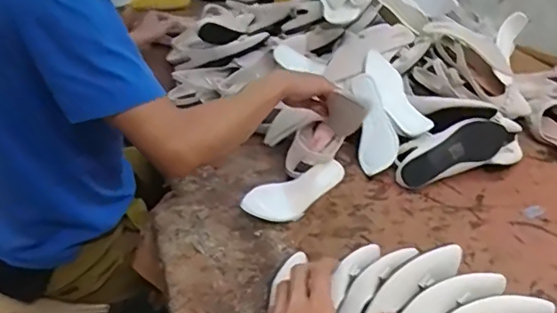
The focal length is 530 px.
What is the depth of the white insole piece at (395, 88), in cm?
106.8
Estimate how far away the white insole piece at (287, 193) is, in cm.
91.1
